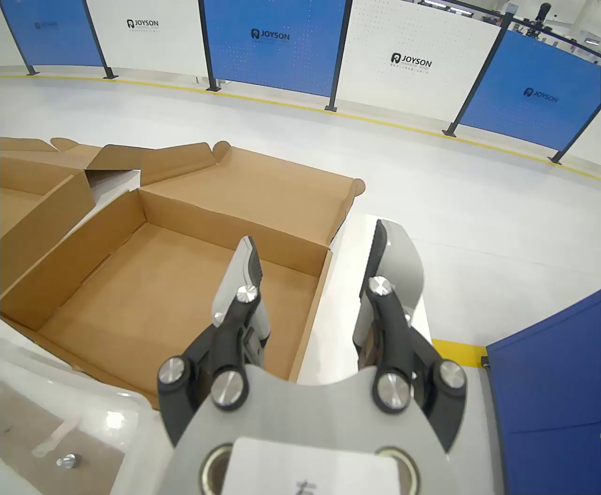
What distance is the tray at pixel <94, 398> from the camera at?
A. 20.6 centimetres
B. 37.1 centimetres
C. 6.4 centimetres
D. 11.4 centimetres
A
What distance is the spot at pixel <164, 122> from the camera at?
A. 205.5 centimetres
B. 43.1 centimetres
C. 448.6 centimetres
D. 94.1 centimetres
A
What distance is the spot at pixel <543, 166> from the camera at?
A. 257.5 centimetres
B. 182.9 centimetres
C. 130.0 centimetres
A
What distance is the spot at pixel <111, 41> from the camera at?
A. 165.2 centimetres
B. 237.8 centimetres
B
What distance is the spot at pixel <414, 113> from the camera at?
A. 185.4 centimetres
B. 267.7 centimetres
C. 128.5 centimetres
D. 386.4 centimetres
B
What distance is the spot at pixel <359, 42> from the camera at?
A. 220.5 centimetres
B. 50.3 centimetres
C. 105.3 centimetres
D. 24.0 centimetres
A
